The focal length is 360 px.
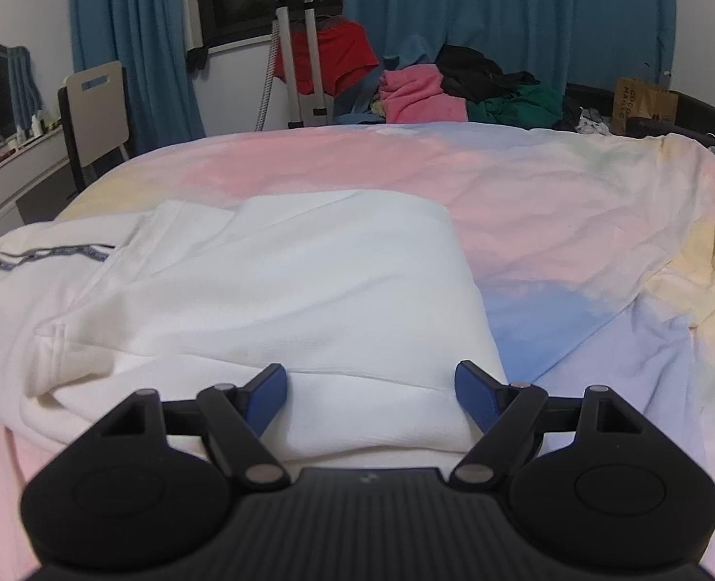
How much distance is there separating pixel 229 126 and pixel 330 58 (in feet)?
2.601

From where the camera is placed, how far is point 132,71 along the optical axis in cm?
135.7

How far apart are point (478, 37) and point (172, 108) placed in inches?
59.14

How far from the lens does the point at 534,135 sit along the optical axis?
47.1 centimetres

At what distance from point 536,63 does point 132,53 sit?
1998mm

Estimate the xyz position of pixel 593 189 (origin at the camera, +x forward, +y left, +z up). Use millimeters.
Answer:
(343, -275, 120)

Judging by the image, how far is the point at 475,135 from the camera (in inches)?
18.70

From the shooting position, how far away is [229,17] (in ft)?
4.420

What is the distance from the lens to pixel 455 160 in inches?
16.31

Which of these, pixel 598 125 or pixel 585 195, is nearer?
pixel 585 195

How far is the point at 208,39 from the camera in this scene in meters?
1.412

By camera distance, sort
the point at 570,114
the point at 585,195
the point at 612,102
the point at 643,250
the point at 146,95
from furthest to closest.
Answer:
1. the point at 146,95
2. the point at 612,102
3. the point at 570,114
4. the point at 585,195
5. the point at 643,250

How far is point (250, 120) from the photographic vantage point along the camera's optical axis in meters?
1.612

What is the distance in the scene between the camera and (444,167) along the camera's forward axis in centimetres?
40.1

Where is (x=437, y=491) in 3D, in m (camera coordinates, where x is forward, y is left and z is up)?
(0.052, -0.013, -0.034)

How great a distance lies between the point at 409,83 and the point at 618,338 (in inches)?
49.84

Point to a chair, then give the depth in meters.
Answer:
[99,111], 0.991 meters

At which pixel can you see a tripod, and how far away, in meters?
(289, 67), 0.957 meters

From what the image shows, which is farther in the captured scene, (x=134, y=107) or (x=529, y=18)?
(x=134, y=107)
